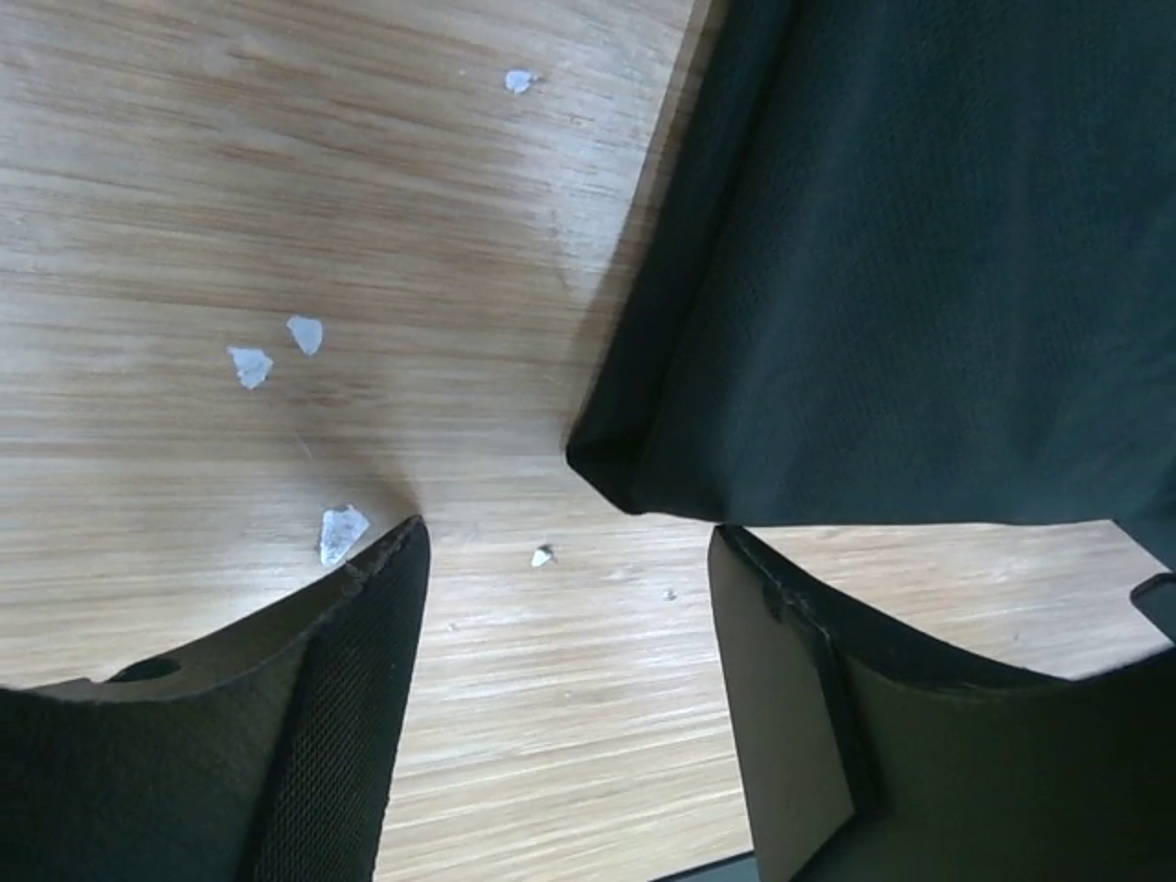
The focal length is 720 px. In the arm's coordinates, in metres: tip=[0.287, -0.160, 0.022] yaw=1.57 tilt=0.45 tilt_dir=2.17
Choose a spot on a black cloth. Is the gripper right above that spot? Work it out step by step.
Black cloth: pixel (901, 313)
Spot straight below the gripper: (552, 495)
Offset right in the image ~ 0.069 m
Offset up in the image ~ 0.039 m
Image right, in the arm's axes = (cos(yaw), sin(yaw)) = (cos(1.57), sin(1.57)) = (0.001, 1.000)
Image up, in the arm's axes = (-sin(yaw), cos(yaw)) = (-1.000, 0.001)
Move = offset right * image right + offset up * image up = 0.069 * (0.001, 1.000) + 0.039 * (-1.000, 0.001) = (-0.039, 0.069) m
New position = tip + move = (0.287, -0.160) + (-0.039, 0.069) = (0.248, -0.091) m
Length of the move = sqrt((-0.039)**2 + 0.069**2) = 0.079 m
Lined up (within 0.02 m)? 0.079 >= 0.02, so no
